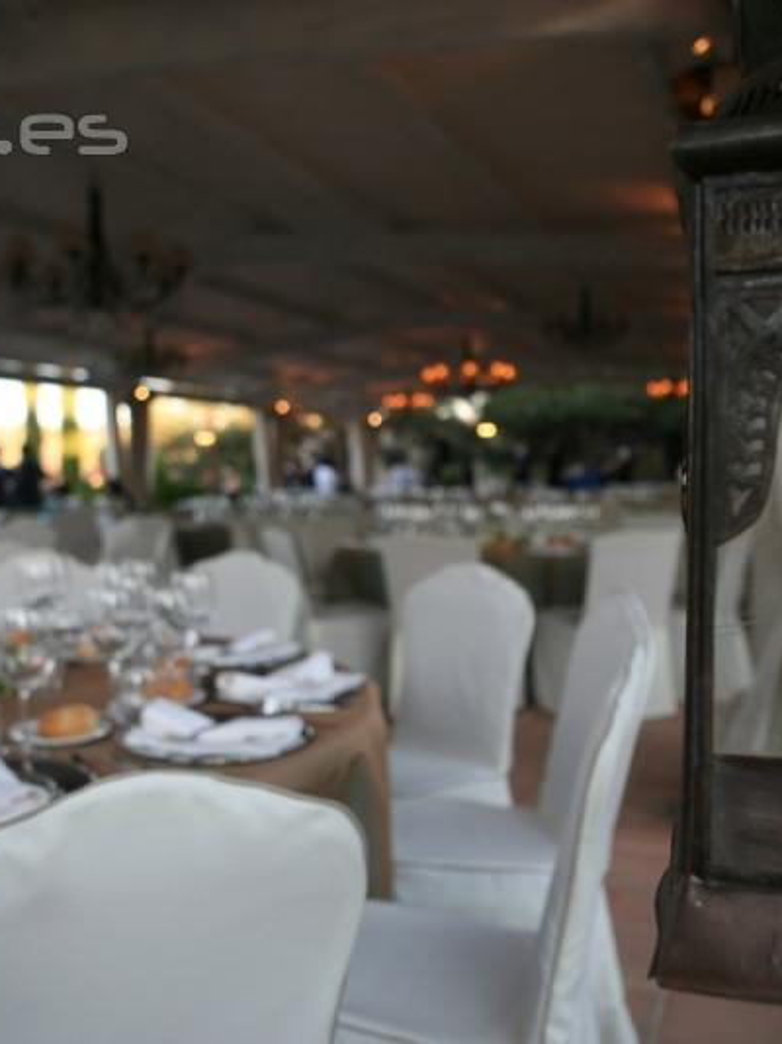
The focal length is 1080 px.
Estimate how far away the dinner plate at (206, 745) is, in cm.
194.5
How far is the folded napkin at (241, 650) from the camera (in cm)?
289.6
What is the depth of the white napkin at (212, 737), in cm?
203.7
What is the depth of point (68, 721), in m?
2.133
